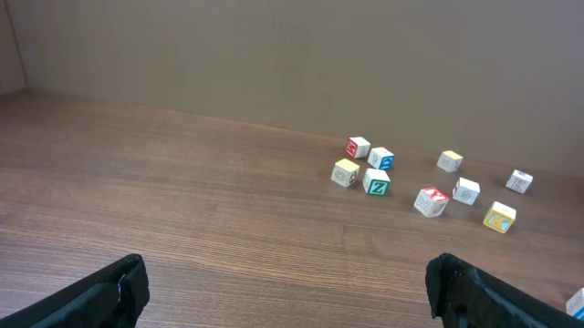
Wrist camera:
One statement says the plain cube @ <467, 189> is right of the image centre; another says it is left. Which should be accepted, the first or the second?
A: the first
B: the second
Answer: A
If the frame were rotated by one half-turn, where would the green-faced cube @ <376, 179> sit relative to the plain cube @ <467, 189>, right or left?
A: left
B: right
Answer: B
